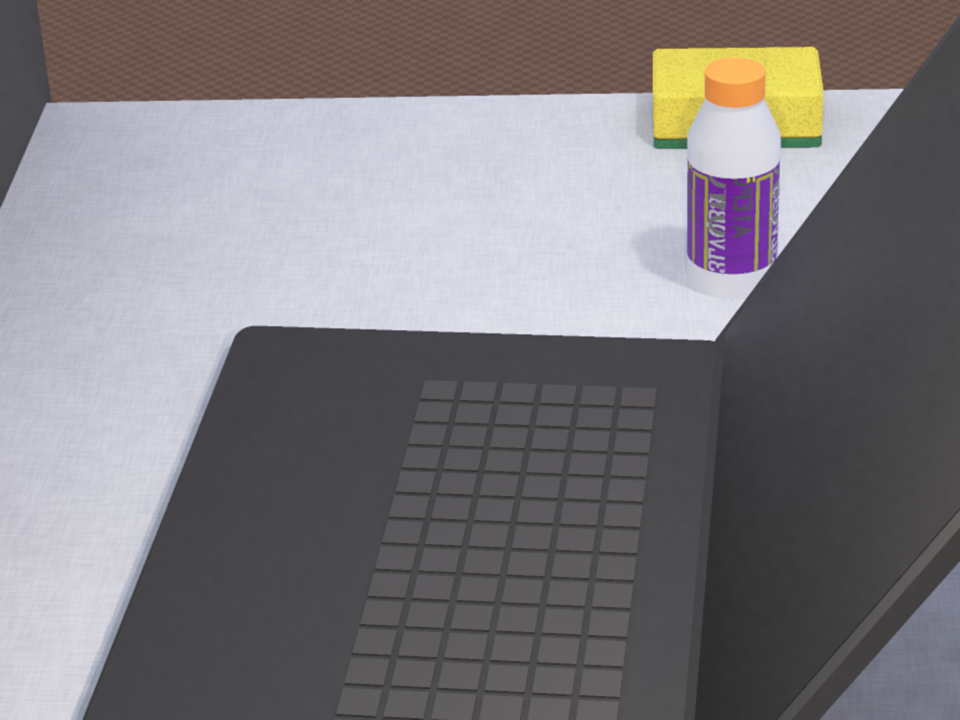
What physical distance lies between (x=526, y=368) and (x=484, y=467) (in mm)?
85

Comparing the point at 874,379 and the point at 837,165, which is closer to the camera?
the point at 874,379

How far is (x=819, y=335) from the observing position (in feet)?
3.425

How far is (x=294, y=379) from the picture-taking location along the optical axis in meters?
1.181

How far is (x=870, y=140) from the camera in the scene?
3.673 feet

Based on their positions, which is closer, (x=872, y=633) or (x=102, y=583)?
(x=872, y=633)

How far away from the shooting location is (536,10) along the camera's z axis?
3.780 m

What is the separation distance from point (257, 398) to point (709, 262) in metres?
0.245

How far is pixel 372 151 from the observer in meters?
1.405

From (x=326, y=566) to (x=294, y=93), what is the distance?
2.568 m

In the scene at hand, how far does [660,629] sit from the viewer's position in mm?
1008

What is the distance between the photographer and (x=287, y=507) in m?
1.091

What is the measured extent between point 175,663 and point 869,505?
0.978 feet

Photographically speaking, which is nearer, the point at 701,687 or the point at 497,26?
the point at 701,687

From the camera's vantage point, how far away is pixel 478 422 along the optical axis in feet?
3.743

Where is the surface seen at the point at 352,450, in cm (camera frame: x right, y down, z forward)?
(-5.9, 4.2, 112.7)

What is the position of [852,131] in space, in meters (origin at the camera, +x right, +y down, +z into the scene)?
(0.213, -0.131, 1.402)
